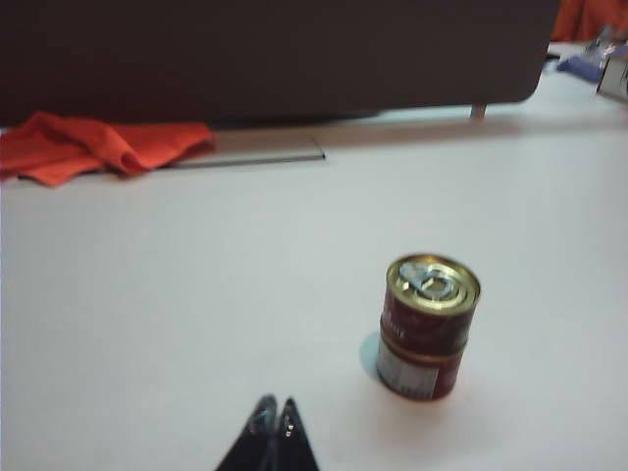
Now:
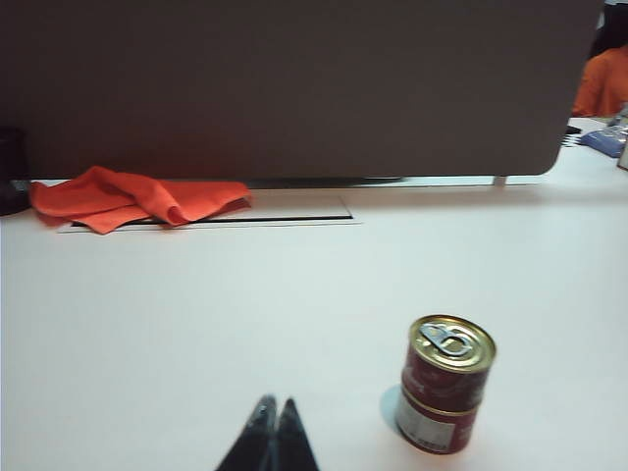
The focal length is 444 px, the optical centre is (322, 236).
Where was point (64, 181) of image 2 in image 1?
[6, 130]
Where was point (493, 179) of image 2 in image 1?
[470, 110]
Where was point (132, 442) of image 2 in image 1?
[91, 410]
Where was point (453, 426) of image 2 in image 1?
[437, 372]
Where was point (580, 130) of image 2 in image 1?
[559, 56]
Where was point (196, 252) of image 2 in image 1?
[157, 202]
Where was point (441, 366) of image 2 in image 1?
[421, 310]
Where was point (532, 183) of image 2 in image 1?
[511, 114]
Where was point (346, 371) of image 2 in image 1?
[323, 319]
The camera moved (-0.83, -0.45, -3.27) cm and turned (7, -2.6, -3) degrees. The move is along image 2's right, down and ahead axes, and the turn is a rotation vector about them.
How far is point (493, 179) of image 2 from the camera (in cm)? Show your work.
In image 1: (470, 110)
Lens distortion: small
Without the rotation = (470, 110) rotated by (-7, 2.6, 3) degrees = (494, 174)
Parallax in y = 174 - 179 = -5 px, too small to triangulate
Depth ~ 84.3 cm
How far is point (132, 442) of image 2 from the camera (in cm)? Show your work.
In image 1: (91, 410)
Lens distortion: small
Without the rotation = (91, 410) rotated by (-7, 2.6, 3) degrees = (94, 458)
Parallax in x = 94 - 132 = -38 px
Pixels from centre = 94 - 322 = -228 px
Depth = (focal length * move right - pixels from centre * move ahead) / parallax = (444 * (-0.83) - (-228) * (-3.27)) / (-38) = (-368.52 - 745.56) / (-38) = -1114.08 / (-38) = 29.3 cm
